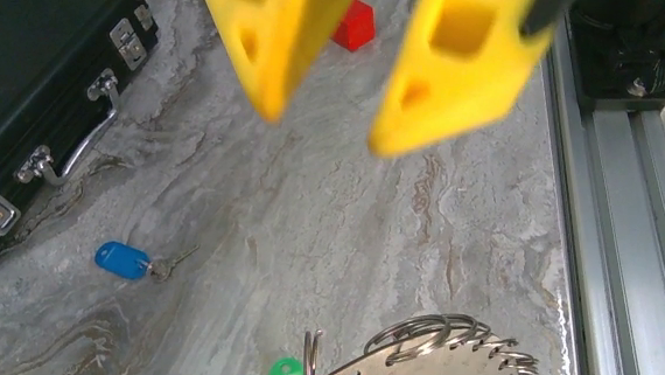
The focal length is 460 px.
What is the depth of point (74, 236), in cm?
35.9
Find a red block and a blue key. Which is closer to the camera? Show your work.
Red block: at (355, 32), depth ≈ 40.1 cm
Blue key: at (126, 262), depth ≈ 32.8 cm
Compare the depths: 32.8 < 40.1
Answer: blue key
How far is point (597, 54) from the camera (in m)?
0.339
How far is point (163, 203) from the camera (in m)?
0.358
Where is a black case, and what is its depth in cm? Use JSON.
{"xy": [23, 76], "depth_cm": 37.3}
